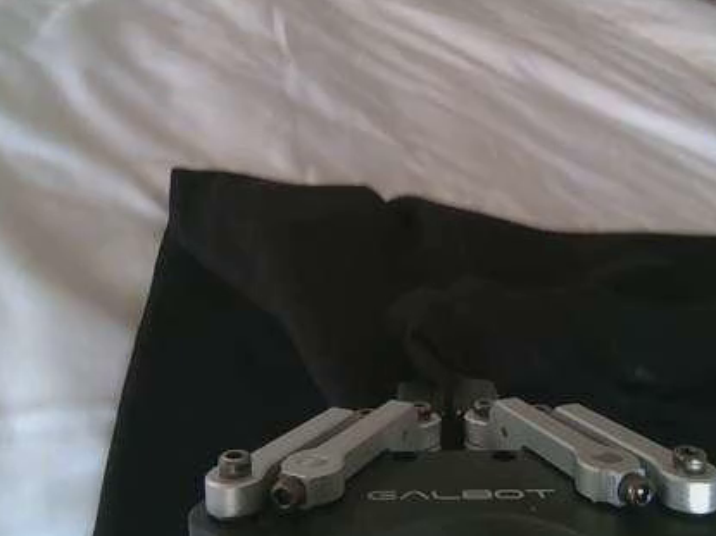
**how far away is the spot at pixel (182,7) from the camera in this shot
Roughly is fine.**
Approx. 75 centimetres.

**between the spot at pixel (83,440) and the spot at pixel (266,336) which is further from camera**
The spot at pixel (266,336).

**What is the distance between the spot at pixel (266,336) and the spot at pixel (50,474), measured point to point? Roughly is fine.**
Approx. 9 centimetres.

